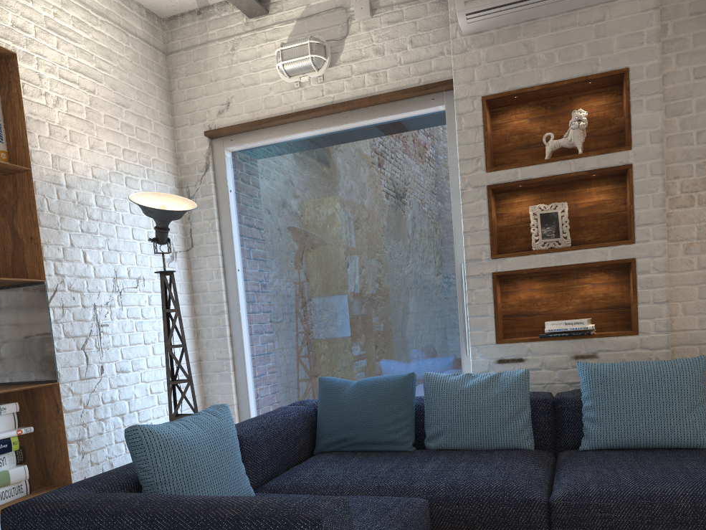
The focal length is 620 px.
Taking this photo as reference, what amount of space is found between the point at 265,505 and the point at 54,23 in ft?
9.43

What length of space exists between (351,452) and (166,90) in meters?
2.59

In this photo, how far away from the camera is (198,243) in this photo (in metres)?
4.11

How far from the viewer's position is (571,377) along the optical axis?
3.12 metres

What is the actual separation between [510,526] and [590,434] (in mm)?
714

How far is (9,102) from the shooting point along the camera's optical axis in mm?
2550

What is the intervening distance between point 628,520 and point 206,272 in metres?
2.91

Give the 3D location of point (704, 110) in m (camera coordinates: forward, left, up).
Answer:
(3.17, -1.68, 0.72)

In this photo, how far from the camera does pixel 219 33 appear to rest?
13.5ft

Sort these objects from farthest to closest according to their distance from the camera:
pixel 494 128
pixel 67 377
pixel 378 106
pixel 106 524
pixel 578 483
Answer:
pixel 378 106 → pixel 494 128 → pixel 67 377 → pixel 578 483 → pixel 106 524

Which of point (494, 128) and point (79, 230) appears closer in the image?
point (79, 230)

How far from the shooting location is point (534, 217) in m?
3.33

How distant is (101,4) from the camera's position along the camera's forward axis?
372cm

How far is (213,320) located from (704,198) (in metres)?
2.84

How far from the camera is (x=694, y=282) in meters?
3.12

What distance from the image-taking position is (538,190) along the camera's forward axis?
3.41 metres

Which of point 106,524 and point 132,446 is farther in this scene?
point 132,446

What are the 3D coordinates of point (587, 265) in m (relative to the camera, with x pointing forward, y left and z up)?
(3.14, -1.16, 0.00)

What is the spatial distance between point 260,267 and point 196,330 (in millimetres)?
597

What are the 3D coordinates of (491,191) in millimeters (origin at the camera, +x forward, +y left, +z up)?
(3330, -710, 365)

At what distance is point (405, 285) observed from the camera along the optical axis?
3725 mm

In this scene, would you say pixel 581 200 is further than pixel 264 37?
No

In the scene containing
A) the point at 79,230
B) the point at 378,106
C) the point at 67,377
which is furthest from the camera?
the point at 378,106
